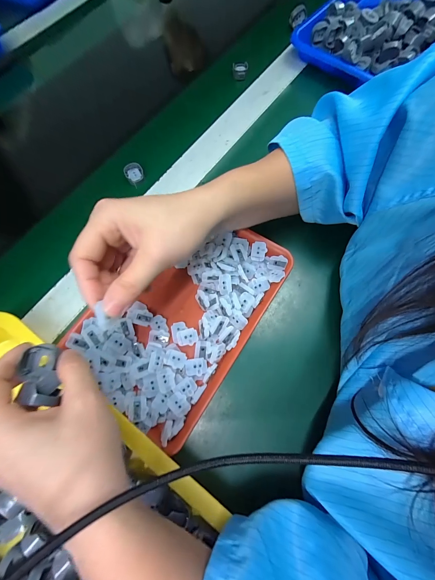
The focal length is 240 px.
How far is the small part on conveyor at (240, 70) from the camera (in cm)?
42.3
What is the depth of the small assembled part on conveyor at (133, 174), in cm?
35.4
